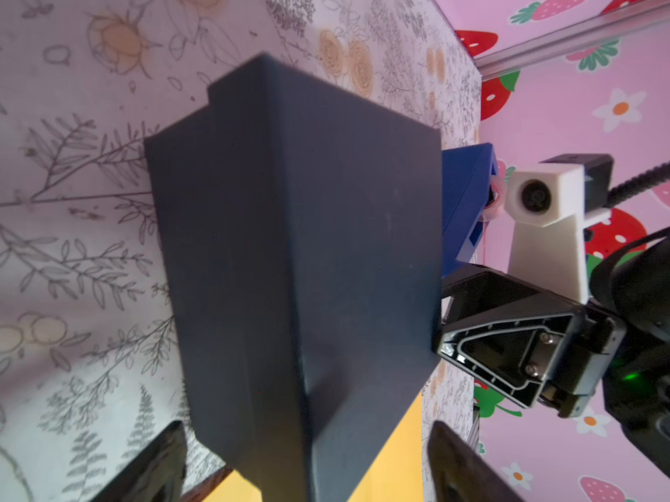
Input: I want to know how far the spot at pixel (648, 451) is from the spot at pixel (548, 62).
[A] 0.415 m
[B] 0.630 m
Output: B
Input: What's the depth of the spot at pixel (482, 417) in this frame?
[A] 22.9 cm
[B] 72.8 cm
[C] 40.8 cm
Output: B
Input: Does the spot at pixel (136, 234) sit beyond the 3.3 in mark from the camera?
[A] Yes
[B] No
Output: A
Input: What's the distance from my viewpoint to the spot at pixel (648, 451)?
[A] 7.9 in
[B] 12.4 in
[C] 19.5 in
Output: A
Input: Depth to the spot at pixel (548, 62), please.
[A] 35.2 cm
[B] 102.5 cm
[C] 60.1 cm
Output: C
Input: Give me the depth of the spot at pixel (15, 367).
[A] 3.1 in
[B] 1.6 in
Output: A
